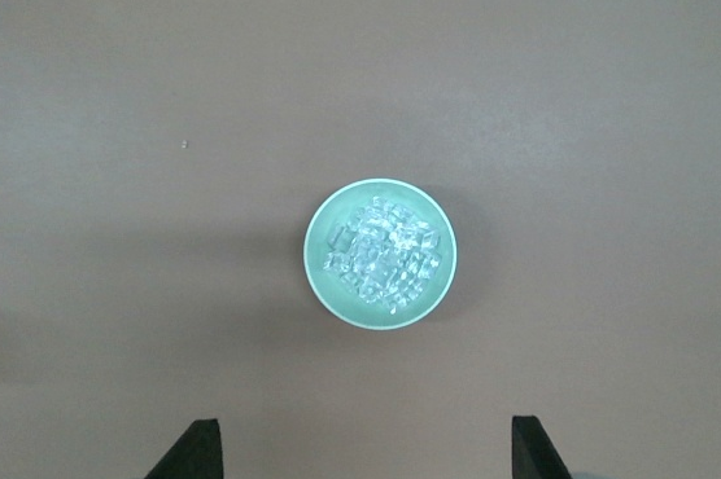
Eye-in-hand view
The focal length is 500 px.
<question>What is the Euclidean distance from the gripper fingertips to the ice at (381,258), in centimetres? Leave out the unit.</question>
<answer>31.0</answer>
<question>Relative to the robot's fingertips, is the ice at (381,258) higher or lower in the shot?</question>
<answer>higher</answer>
